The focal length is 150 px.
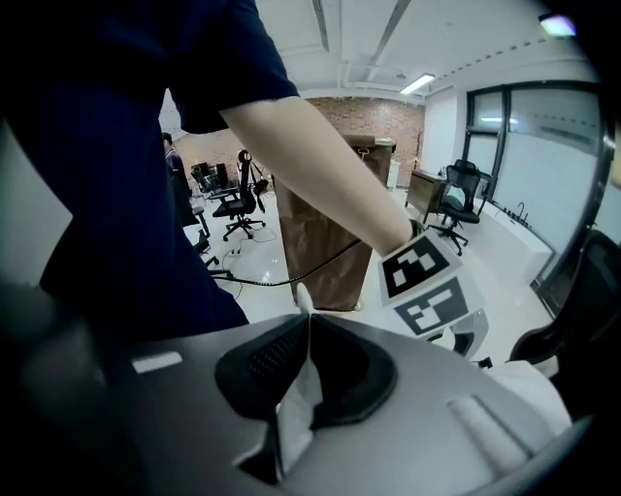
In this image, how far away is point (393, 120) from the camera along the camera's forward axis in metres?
2.841

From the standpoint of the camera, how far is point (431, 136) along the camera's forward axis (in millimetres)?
2509

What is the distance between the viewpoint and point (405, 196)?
312.8 cm

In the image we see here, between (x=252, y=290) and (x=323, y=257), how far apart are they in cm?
85.4

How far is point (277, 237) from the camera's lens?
6.066 ft

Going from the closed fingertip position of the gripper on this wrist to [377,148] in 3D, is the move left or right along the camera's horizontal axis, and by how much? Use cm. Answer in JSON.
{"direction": "right", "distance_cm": 20.7}

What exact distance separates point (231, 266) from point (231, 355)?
165.2 cm

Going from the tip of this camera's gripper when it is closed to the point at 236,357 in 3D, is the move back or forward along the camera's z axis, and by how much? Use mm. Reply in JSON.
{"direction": "back", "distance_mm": 54}

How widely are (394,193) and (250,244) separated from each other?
349.3 cm

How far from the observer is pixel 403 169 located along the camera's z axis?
11.241ft

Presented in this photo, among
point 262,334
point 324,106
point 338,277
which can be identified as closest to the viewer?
point 262,334

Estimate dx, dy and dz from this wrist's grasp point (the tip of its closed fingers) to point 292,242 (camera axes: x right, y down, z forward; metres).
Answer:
(-0.071, -0.051, 0.499)

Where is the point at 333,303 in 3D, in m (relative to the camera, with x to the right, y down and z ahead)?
(0.126, 0.352, 0.794)

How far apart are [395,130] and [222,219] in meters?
4.612

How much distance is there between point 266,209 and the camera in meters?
2.554

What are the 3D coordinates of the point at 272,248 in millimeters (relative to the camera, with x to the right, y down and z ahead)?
(-458, 74, 1677)

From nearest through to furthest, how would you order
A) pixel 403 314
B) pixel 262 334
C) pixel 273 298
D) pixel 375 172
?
pixel 262 334 < pixel 403 314 < pixel 375 172 < pixel 273 298

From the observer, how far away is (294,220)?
54.4cm

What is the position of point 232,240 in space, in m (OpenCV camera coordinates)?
(-1.079, -0.020, 1.863)

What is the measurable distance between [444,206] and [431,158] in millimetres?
2434

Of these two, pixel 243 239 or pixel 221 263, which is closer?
pixel 221 263

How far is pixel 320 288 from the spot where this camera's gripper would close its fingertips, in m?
0.655

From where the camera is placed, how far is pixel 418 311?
0.087 meters

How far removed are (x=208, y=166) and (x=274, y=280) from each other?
15.843ft

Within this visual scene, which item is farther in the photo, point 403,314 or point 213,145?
point 213,145

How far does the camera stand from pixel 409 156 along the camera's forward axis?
3.212 metres

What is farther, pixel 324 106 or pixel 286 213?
pixel 324 106
